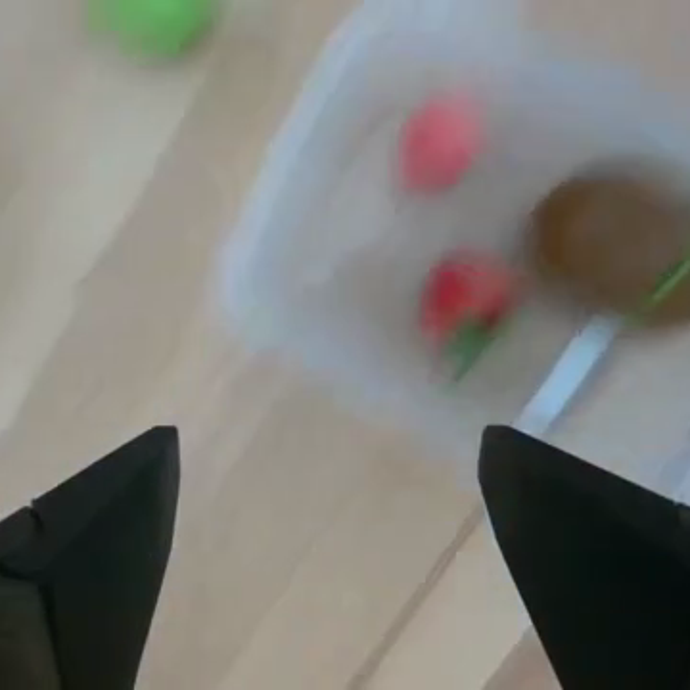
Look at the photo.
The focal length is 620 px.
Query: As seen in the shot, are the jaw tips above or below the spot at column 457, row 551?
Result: Above.
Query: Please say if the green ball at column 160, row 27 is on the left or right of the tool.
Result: Left.
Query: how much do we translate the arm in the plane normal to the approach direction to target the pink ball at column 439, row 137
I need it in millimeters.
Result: 49 millimeters to the right and 52 millimeters up.
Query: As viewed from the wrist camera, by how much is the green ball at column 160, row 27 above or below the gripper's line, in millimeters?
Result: 90 millimeters up.
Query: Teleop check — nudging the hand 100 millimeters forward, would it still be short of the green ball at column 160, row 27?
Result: Yes.
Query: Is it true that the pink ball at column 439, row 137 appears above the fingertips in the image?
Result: Yes.
